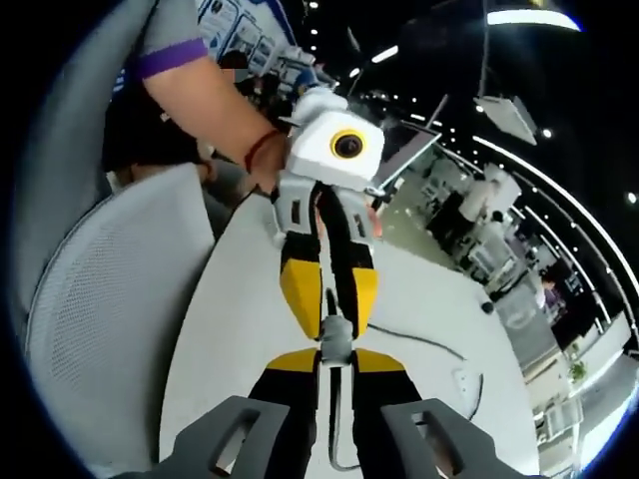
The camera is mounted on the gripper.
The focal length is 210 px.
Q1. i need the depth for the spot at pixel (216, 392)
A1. 18.8 cm.

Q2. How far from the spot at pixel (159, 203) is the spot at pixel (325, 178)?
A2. 23.0 cm.

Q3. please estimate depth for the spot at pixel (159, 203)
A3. 21.1 cm.

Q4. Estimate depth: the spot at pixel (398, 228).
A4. 293.0 cm.

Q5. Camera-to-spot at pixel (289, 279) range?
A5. 12.3 cm.

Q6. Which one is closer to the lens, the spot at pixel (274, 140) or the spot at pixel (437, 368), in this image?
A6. The spot at pixel (274, 140).

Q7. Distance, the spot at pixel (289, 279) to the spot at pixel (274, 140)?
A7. 16.7 cm.

